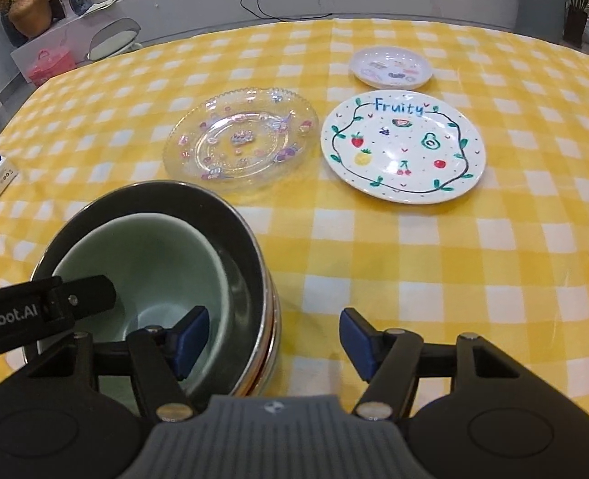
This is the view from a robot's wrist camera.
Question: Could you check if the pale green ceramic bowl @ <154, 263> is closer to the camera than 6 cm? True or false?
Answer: false

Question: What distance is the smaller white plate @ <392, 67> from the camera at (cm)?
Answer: 35.0 cm

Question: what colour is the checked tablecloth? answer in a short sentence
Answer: the tablecloth is yellow and white.

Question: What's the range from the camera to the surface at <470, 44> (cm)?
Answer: 38.4 cm

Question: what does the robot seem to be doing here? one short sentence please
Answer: it seems to be sorting or stacking dishes on a table.

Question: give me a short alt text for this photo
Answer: gripper over bowls and plates on a table

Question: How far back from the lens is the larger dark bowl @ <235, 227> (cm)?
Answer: 13.7 cm

